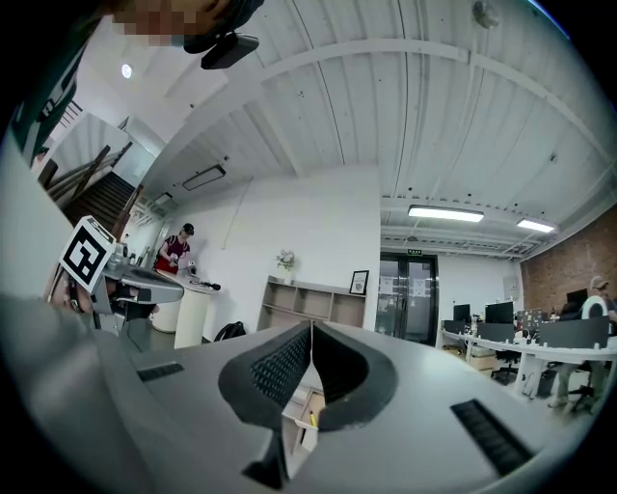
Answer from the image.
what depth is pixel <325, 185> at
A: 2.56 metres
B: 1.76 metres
B
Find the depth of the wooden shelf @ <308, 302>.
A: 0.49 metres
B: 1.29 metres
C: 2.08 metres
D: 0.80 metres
B
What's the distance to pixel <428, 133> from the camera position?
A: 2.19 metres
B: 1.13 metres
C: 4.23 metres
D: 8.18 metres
B
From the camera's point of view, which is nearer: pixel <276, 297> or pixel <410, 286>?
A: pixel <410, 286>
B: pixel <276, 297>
B
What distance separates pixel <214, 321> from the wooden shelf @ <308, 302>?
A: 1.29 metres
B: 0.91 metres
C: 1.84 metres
A
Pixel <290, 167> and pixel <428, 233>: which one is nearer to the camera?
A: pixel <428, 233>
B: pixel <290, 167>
B
